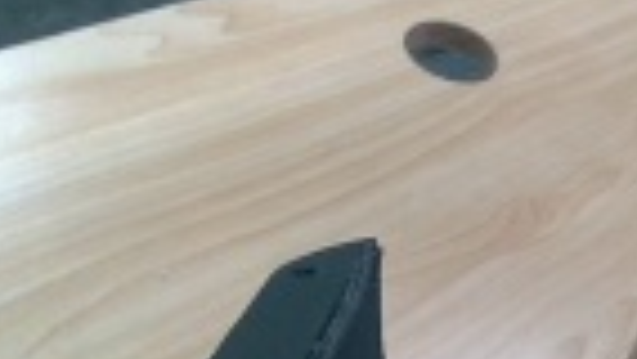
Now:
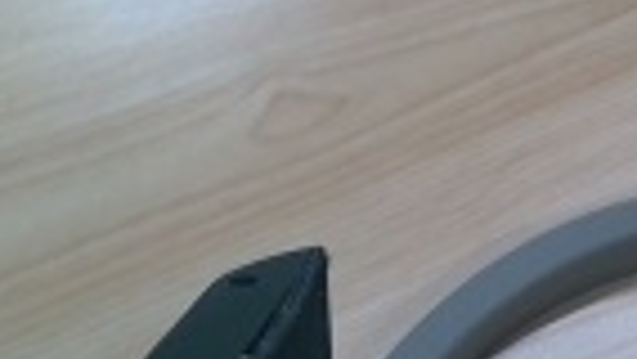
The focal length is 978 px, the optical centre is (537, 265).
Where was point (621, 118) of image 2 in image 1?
out of view
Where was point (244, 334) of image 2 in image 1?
on the gripper
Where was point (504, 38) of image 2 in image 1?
out of view
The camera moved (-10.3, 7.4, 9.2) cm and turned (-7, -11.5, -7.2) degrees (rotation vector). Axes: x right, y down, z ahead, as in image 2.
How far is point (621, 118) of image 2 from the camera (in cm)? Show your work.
Same point in image 1: out of view, so can't triangulate
Depth by eye ≈ 21.5 cm
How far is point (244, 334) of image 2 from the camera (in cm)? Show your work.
Same point in image 1: it moves with the camera, so can't triangulate
Depth by eye ≈ 8.1 cm
